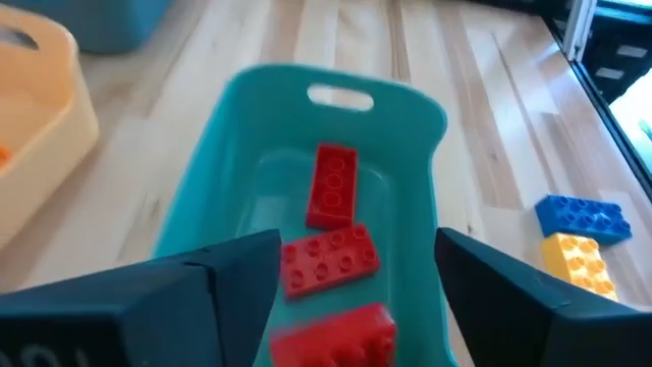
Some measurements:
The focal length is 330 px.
- move needed by the fingertips to reach the red block seen at (331, 258), gripper frame
- Left by 0.9cm, down by 6.1cm, forward by 8.8cm.
- To grab the teal bin seen at (242, 193), do I steer left or right?
- Left.
- Gripper needs to face the yellow block seen at (576, 265). What's the shift across and up/down?
- Right by 17.3cm, down by 8.3cm.
- Is the orange bin seen at (31, 159) higher or lower than the gripper's aim point in the wrist camera, and by what distance?
- Up by 0.5cm.
- Check whether the blue block seen at (581, 217) lies right of the TCP.
- Yes.
- Determine whether the orange bin seen at (31, 159) is positioned to the right of the gripper in the frame.
- No.
